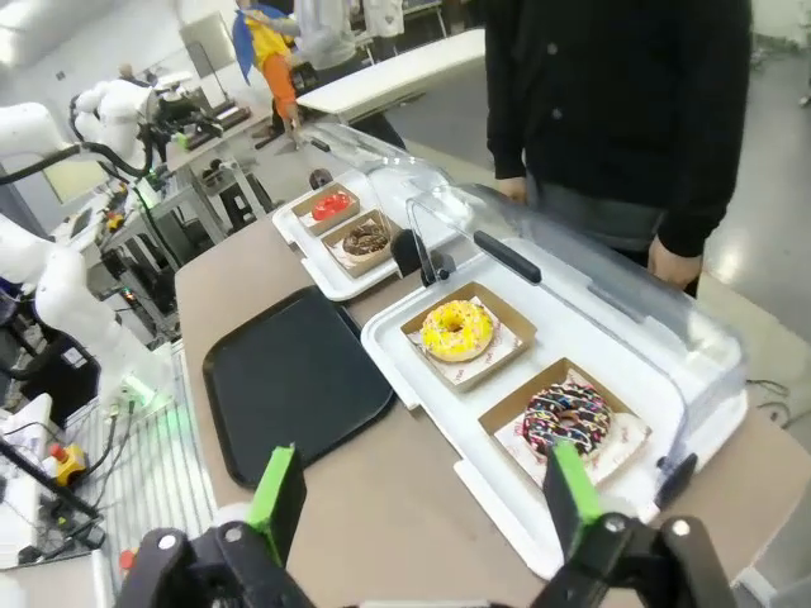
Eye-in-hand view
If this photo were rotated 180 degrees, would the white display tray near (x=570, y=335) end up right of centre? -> no
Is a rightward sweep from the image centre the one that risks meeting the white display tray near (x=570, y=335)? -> yes
